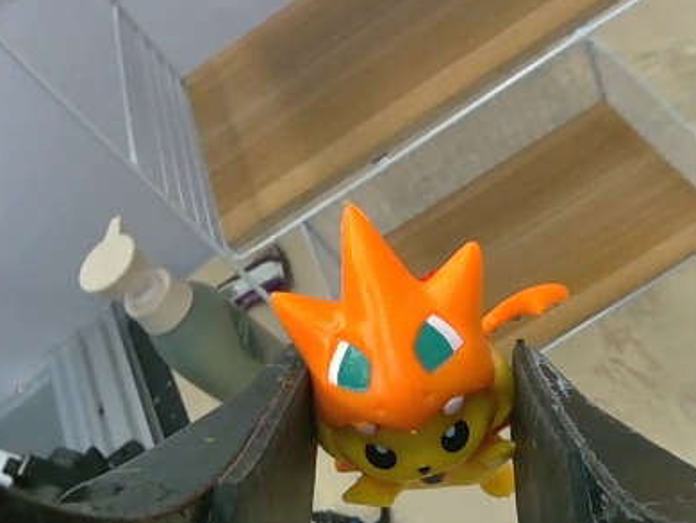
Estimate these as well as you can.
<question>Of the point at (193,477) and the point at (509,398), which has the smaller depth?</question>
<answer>the point at (193,477)</answer>
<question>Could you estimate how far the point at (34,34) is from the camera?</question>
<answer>25.2 inches</answer>
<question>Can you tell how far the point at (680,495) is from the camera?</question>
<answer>2.6 inches</answer>
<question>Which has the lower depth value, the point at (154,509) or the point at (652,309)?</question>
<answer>the point at (154,509)</answer>
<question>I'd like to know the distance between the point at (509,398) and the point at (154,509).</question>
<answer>3.3 inches</answer>
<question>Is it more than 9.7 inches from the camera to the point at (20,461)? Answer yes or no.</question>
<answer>yes</answer>
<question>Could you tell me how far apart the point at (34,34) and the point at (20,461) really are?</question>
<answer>14.3 inches</answer>
